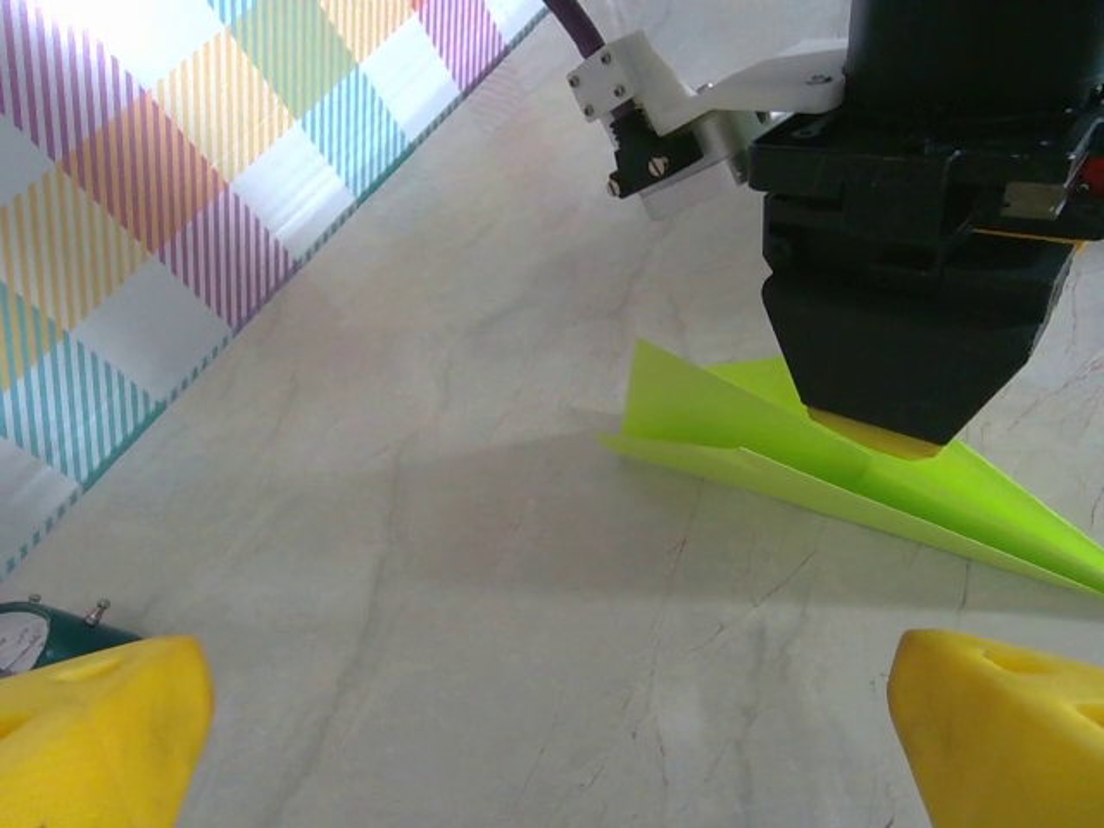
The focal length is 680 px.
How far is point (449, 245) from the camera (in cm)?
51.2
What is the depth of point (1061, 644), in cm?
20.3
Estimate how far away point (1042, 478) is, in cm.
23.4
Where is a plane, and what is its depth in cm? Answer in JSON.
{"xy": [742, 440], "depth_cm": 28.1}
